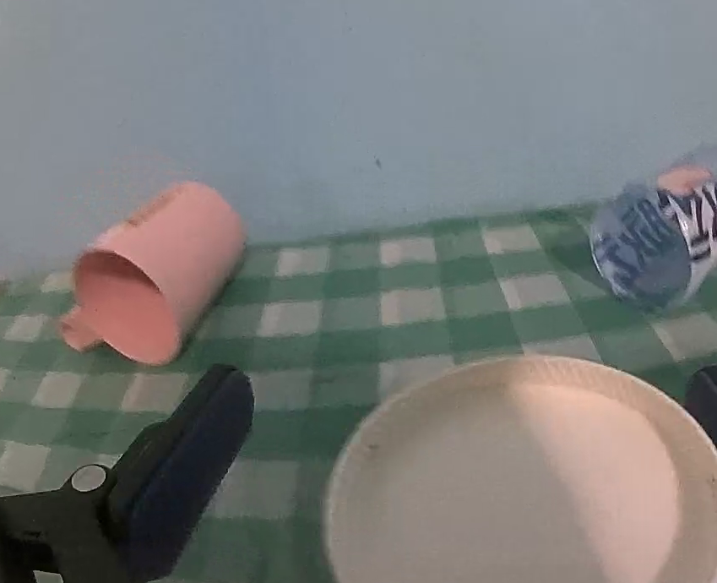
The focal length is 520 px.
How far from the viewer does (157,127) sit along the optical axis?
334mm

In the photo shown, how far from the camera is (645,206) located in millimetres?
215

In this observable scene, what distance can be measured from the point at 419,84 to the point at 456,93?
2.6cm

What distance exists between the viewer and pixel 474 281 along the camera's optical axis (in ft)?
0.98

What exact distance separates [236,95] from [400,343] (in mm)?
194

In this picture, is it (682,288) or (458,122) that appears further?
(458,122)

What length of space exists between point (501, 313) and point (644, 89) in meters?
0.20

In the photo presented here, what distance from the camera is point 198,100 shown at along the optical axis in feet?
1.06

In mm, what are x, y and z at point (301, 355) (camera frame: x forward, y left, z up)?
(272, 30, -34)

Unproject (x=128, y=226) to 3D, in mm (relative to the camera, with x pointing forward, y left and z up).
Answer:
(263, 127, 30)

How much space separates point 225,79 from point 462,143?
6.62 inches

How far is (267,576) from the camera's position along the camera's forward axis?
169mm

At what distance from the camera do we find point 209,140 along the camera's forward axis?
34.0 centimetres

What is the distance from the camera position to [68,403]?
0.854ft

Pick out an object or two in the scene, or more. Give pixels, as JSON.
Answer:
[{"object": "smooth paper cup", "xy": [527, 525]}]

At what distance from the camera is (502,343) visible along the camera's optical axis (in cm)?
25.2

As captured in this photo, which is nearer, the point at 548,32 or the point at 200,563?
the point at 200,563

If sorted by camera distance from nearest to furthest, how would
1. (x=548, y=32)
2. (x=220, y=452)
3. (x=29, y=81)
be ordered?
(x=220, y=452), (x=548, y=32), (x=29, y=81)
